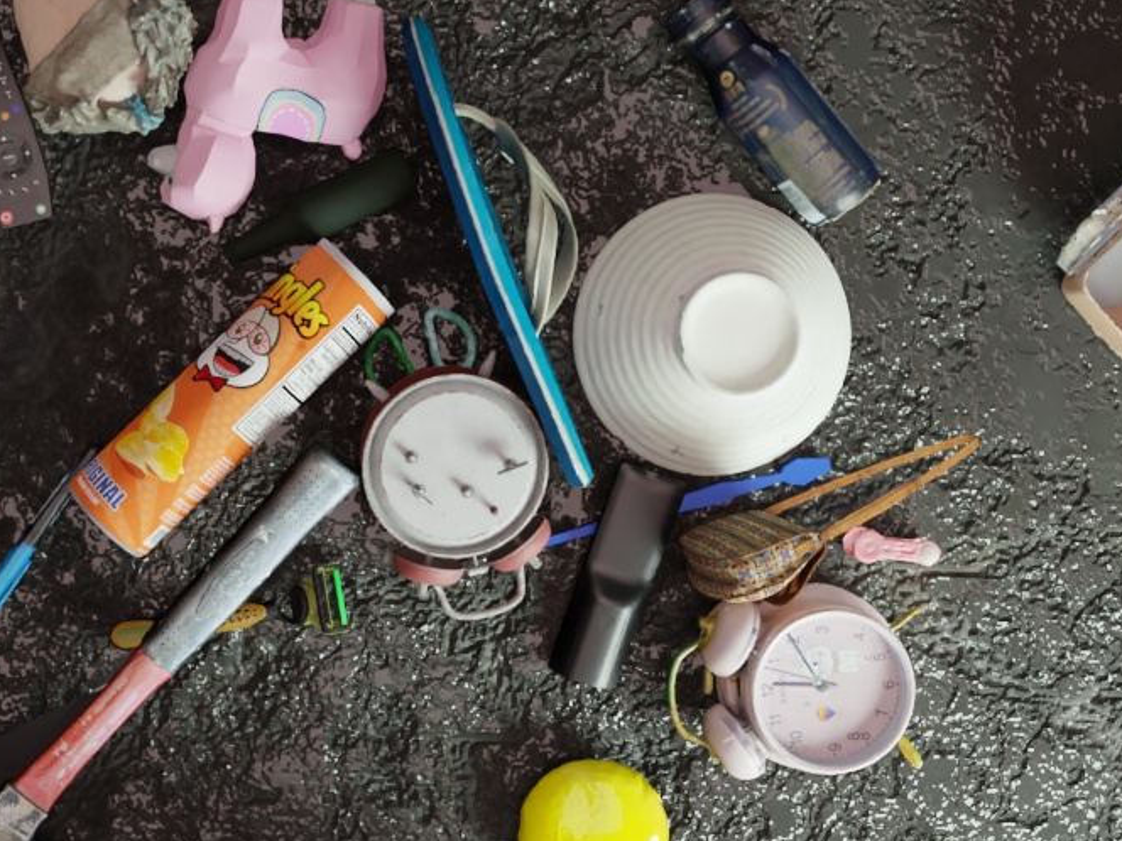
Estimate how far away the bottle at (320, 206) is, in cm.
93.8
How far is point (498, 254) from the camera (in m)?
0.88
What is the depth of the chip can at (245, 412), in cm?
92.4
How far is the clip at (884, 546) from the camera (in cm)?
97.1
